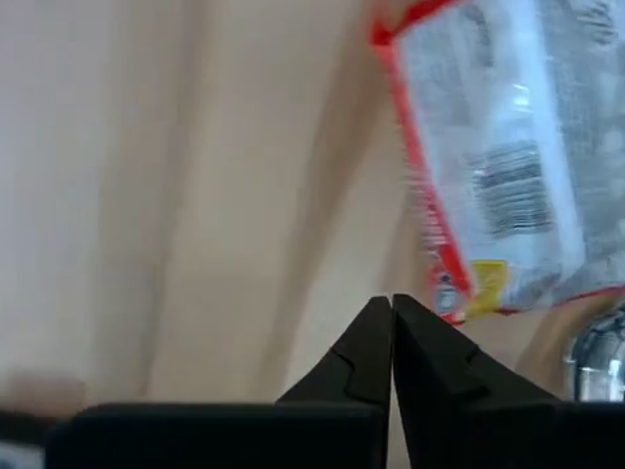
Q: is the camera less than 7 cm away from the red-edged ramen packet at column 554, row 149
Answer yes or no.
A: no
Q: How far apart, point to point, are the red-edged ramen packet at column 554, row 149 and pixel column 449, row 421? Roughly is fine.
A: about 10 cm
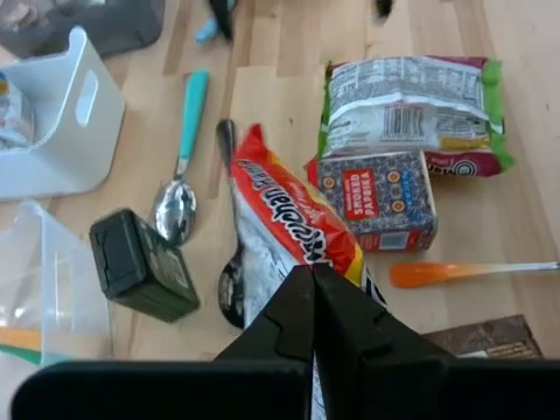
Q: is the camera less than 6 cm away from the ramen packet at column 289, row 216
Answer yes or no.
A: no
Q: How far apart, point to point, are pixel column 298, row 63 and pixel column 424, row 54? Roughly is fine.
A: about 12 cm
